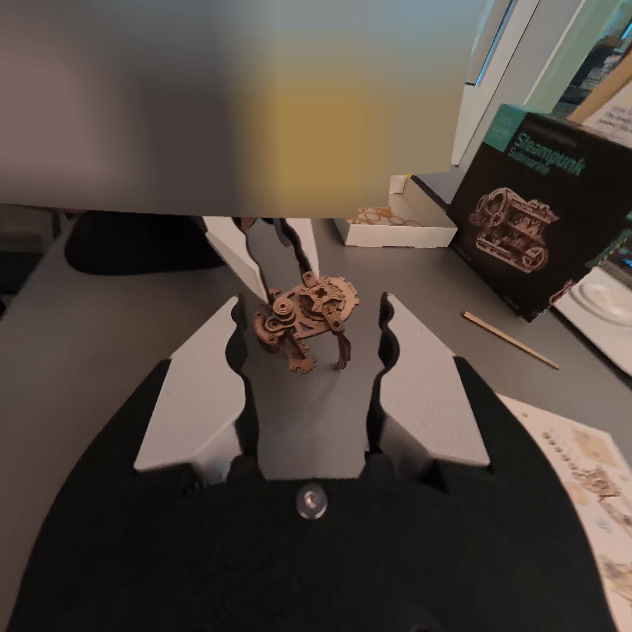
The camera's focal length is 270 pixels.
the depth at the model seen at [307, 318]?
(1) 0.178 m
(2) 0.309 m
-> 1
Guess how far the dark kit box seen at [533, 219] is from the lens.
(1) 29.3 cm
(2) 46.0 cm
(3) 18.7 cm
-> 1
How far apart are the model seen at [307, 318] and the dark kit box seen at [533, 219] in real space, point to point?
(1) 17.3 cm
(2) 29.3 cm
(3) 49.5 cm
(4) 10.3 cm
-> 2
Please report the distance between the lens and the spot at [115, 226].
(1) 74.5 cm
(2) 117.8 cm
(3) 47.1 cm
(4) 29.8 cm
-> 4
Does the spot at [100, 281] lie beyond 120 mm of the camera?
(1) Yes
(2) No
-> 1
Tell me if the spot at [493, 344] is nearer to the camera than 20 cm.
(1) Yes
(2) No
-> 2
